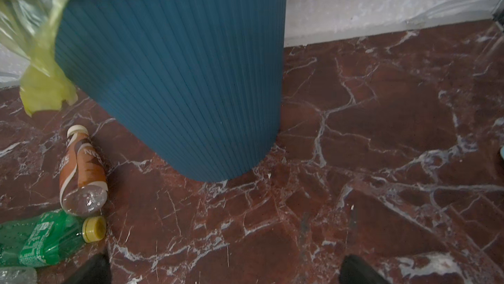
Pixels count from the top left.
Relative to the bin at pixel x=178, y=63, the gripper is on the right.
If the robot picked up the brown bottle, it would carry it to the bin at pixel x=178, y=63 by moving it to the right in the frame.
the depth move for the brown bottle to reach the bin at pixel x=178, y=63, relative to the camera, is closer
